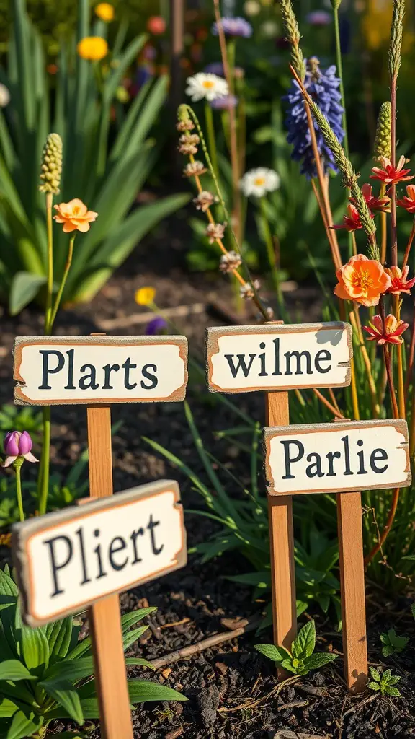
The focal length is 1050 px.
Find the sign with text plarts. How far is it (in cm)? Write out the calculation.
Position in the image: (99, 369)
Opposite edges: (15, 371), (186, 368)
Apparent size = √((186 - 15)² + (371 - 368)²) = 171 px
Physical size ≈ 14.6 cm
Depth = focal length · physical size / apparent size = 1050 · 14.6 / 171 = 89.6 cm
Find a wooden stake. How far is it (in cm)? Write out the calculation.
Position in the image: (282, 542)
Opposite edges: (277, 391), (284, 675)
Apparent size = √((284 - 277)² + (675 - 391)²) = 284 px
Physical size ≈ 25.6 cm
Depth = focal length · physical size / apparent size = 1050 · 25.6 / 284 = 94.6 cm
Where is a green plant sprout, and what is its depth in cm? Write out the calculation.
Position in the image: (298, 652)
Opposite edges: (259, 651), (336, 654)
Apparent size = √((336 - 259)² + (654 - 651)²) = 77 px
Physical size ≈ 7.1 cm
Depth = focal length · physical size / apparent size = 1050 · 7.1 / 77 = 96.8 cm
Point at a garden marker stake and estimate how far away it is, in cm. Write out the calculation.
Position in the image: (277, 377)
Opposite edges: (277, 321), (284, 673)
Apparent size = √((284 - 277)² + (673 - 321)²) = 352 px
Physical size ≈ 30.7 cm
Depth = focal length · physical size / apparent size = 1050 · 30.7 / 352 = 91.6 cm
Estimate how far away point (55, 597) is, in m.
0.778
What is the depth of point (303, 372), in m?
0.922
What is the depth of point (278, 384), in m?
0.923
